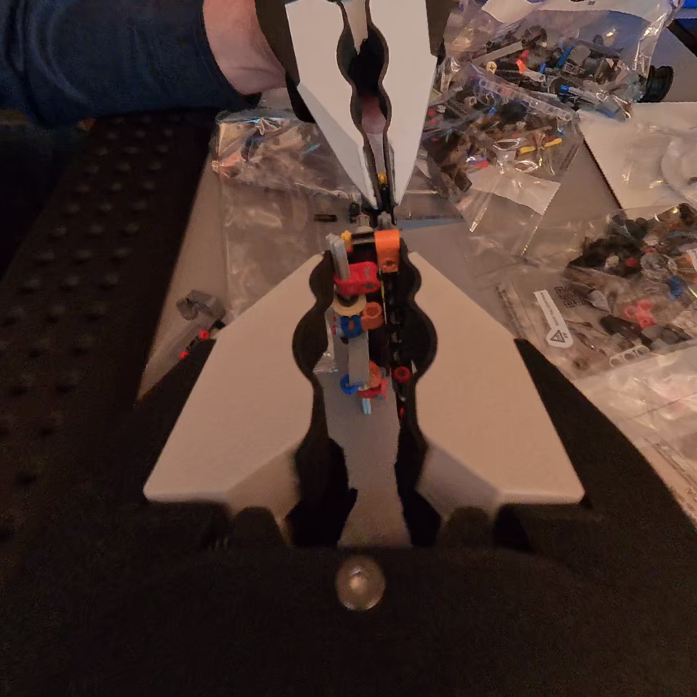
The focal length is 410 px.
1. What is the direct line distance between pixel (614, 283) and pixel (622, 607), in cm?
Roughly 25.1 centimetres.
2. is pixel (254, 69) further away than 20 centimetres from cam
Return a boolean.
True
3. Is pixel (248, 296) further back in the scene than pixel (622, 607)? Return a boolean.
True
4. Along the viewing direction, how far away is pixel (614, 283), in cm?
Roughly 24.9 centimetres.
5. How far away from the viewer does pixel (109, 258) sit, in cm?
Roughly 26.1 centimetres.
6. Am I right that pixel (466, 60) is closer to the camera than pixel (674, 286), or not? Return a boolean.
False
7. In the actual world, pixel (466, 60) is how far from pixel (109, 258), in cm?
Roughly 37.2 centimetres.
